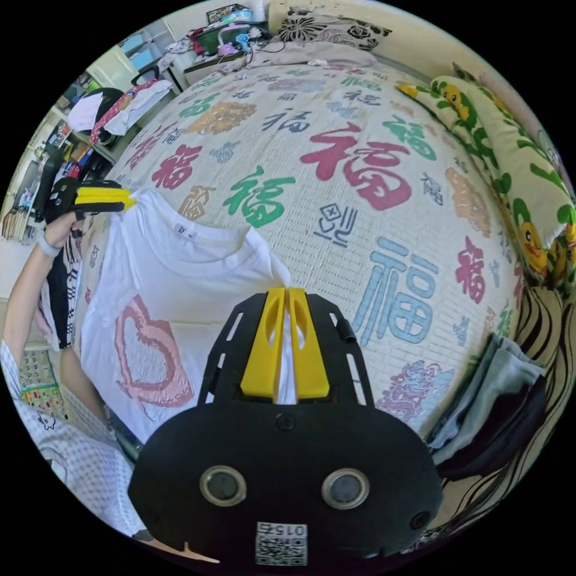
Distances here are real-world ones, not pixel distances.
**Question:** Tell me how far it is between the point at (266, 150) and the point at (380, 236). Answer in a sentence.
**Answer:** The point at (266, 150) and the point at (380, 236) are 27.5 centimetres apart.

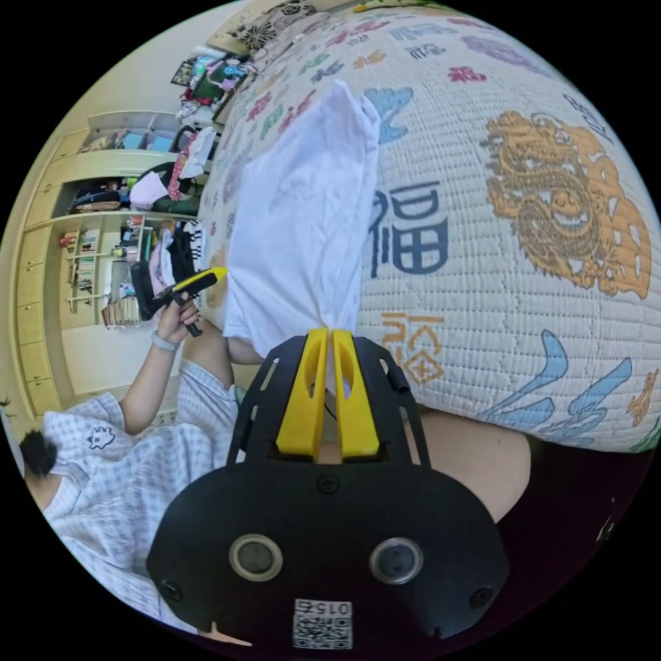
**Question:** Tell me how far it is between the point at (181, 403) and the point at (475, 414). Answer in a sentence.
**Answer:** The point at (181, 403) and the point at (475, 414) are 63.3 centimetres apart.

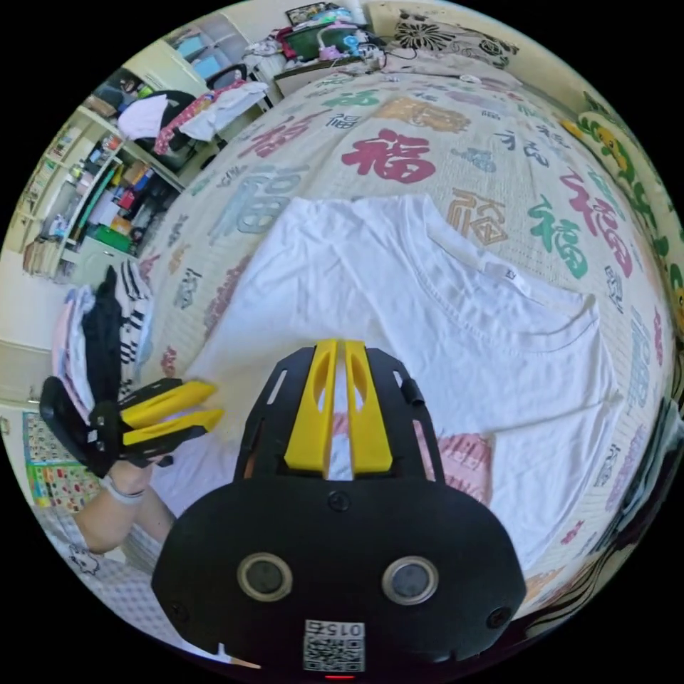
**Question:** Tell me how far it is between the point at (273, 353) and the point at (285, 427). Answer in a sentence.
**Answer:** The point at (273, 353) and the point at (285, 427) are 14.8 centimetres apart.

